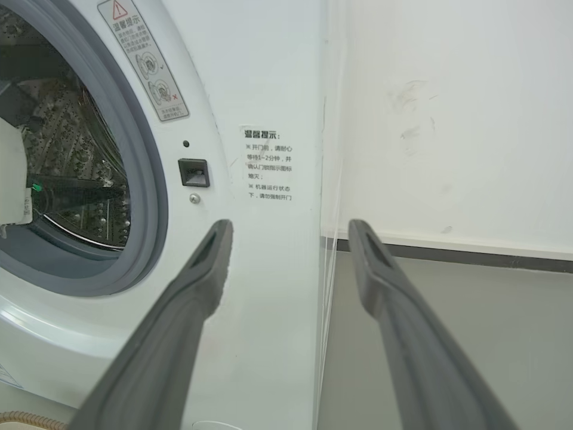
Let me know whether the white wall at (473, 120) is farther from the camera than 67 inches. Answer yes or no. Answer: No
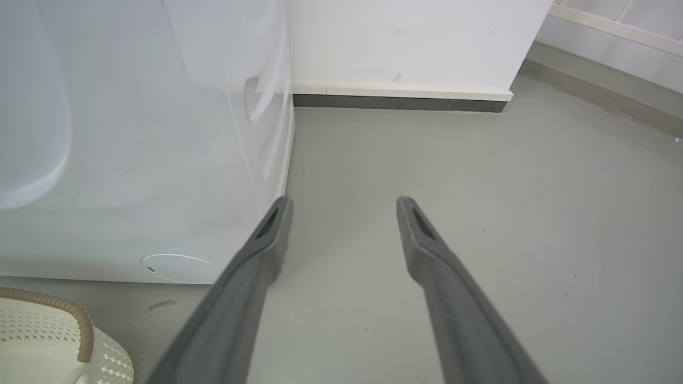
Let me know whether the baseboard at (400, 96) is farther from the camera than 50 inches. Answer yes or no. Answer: No
